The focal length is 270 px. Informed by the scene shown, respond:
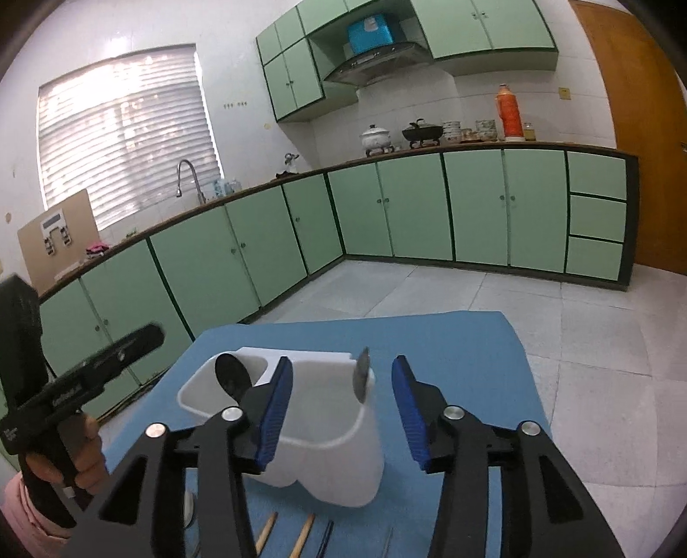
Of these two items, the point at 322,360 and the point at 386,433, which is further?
the point at 386,433

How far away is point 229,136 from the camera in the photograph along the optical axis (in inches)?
72.99

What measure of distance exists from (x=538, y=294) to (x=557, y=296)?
0.116 meters

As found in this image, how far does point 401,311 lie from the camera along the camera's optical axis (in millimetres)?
1367

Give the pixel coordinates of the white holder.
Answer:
(315, 433)

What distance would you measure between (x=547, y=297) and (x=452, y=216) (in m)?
0.745

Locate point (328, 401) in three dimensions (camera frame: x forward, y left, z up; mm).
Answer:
(189, 12, -93)

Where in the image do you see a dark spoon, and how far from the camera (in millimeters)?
(231, 373), 211 millimeters

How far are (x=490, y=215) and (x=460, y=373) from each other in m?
1.364

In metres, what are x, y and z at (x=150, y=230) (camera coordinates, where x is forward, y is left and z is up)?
(1.103, 0.992, 0.265)

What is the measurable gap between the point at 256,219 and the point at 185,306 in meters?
0.676

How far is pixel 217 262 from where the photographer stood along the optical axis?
55.54 inches

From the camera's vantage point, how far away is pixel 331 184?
2.008 meters

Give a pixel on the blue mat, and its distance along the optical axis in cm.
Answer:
(464, 345), 32.7 cm

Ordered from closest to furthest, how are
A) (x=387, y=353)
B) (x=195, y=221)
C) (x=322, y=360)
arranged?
(x=322, y=360) < (x=387, y=353) < (x=195, y=221)

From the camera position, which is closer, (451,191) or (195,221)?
(195,221)

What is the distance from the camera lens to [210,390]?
7.89 inches

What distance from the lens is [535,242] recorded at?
1.224m

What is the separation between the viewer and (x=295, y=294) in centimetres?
186.3

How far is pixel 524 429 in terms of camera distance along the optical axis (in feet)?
0.195
